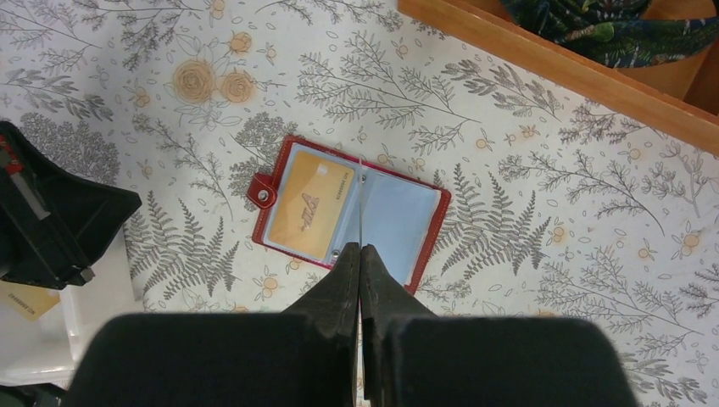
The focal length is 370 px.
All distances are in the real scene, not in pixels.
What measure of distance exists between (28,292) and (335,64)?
0.335m

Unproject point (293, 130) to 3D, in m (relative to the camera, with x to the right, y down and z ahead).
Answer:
(-0.062, -0.070, 0.331)

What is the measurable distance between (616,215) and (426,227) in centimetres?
17.2

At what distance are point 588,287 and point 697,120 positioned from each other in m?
0.156

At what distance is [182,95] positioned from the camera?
333 mm

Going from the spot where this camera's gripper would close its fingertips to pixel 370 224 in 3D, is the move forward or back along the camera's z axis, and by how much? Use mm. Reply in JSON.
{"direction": "forward", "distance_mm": 175}

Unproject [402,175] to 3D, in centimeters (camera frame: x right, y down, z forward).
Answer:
(3.5, -2.9, 32.4)

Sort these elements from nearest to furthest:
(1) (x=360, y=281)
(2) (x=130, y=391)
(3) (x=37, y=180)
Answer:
(2) (x=130, y=391) < (1) (x=360, y=281) < (3) (x=37, y=180)

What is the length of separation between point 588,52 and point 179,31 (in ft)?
1.119

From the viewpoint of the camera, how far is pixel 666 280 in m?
0.327

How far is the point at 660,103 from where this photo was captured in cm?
27.0

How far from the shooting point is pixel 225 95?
0.331 m

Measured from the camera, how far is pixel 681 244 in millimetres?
324

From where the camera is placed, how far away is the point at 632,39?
25.5 centimetres

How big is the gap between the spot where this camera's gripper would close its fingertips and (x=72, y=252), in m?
0.192

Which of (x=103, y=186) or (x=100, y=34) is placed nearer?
(x=103, y=186)

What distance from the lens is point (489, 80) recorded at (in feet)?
1.046

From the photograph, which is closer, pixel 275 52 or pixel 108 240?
pixel 108 240

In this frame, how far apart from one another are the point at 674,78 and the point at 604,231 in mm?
140

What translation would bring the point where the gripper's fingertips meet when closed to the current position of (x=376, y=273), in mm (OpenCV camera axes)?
(5, 1, -41)

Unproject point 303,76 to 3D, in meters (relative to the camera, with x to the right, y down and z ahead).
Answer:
(-0.053, -0.117, 0.326)

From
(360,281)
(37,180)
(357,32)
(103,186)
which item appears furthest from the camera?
(357,32)

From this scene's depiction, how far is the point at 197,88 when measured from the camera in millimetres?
331

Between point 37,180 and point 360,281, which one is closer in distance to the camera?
point 360,281

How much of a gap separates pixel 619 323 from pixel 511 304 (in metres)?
0.100

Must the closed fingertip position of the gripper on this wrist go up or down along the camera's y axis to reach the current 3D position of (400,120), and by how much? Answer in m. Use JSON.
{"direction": "up", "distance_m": 0.095}

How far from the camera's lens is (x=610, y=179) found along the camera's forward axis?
322 millimetres
